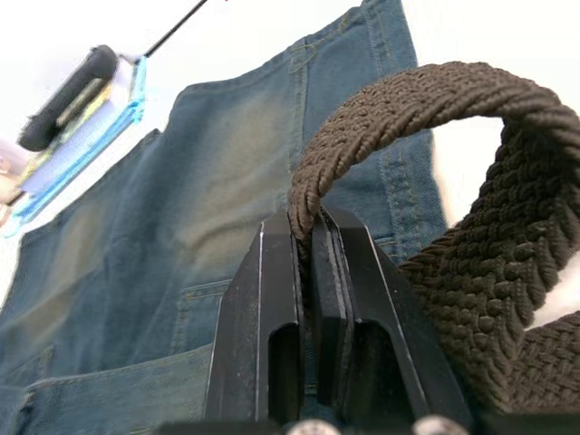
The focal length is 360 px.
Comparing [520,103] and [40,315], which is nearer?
[520,103]

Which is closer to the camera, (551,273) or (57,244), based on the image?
(551,273)

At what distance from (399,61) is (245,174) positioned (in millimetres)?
131

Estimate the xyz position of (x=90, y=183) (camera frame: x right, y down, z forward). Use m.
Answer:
(-0.284, -0.042, 0.501)

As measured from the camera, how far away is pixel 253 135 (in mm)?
291

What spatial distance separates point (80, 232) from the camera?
41.7 centimetres

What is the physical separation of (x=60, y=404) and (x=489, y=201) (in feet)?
0.862

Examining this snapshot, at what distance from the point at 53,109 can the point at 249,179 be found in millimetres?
503

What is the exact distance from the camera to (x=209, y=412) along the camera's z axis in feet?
0.180

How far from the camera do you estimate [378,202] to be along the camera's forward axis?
0.574 feet

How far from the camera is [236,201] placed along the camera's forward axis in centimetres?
25.6

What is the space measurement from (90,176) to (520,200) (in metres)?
0.561

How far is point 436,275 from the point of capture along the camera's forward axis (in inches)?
3.98

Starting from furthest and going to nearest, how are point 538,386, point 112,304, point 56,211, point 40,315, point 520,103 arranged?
point 56,211, point 40,315, point 112,304, point 538,386, point 520,103

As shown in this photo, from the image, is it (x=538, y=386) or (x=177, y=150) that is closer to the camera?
(x=538, y=386)

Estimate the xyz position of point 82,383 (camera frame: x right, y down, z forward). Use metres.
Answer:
(-0.130, 0.107, 0.219)

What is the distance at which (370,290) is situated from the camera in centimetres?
6.2

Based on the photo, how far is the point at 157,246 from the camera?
27.9 cm

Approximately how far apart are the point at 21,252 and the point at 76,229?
0.477 feet

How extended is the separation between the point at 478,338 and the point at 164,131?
1.226 ft

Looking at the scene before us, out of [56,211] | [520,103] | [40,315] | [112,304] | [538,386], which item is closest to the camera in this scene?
[520,103]

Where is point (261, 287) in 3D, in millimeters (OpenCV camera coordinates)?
(-5, 13, 64)

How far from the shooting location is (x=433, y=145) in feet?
0.584
